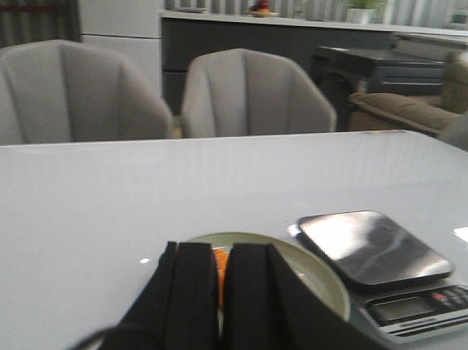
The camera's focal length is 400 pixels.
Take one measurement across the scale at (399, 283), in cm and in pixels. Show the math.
Real size ~ 19.3 cm
Edge pixels: (338, 213), (447, 332)
Apparent size = sqrt((447 - 338)**2 + (332 - 213)**2) = 161 px
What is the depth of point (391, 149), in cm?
94.1
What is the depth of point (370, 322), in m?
0.384
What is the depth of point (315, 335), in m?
0.070
